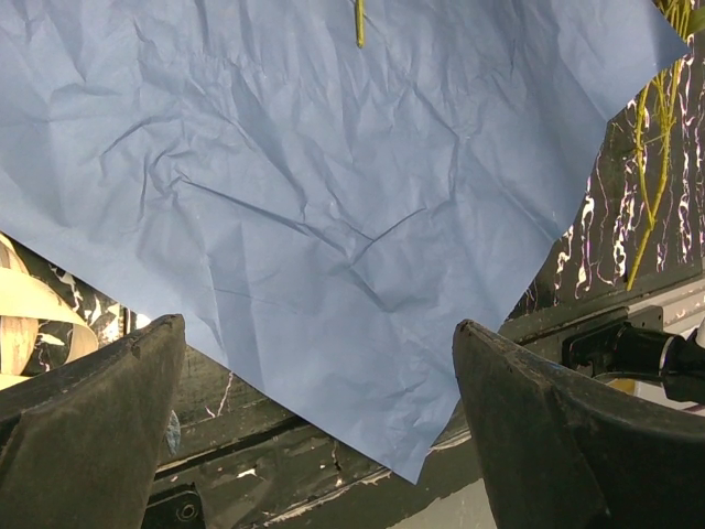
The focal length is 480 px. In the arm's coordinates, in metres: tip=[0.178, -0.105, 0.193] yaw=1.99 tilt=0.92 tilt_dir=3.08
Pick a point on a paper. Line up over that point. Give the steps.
Paper: pixel (299, 187)
Spot straight below the gripper: (175, 275)
Error right in the image ≈ 0.087 m
Error up in the image ≈ 0.057 m
Image right, in the arm's axes = (cos(yaw), sin(yaw)) = (cos(1.99), sin(1.99)) = (-0.407, 0.913)
Image up, in the arm's axes = (-sin(yaw), cos(yaw)) = (-0.913, -0.407)
Move = error right × image right + error up × image up = 0.087 × (-0.407, 0.913) + 0.057 × (-0.913, -0.407) = (-0.087, 0.056) m
New position = tip + move = (0.178, -0.105) + (-0.087, 0.056) = (0.091, -0.049) m
Length of the move = √((-0.087)² + 0.056²) = 0.103 m
Already lined up (within 0.02 m)? 0.103 ≥ 0.02, so no
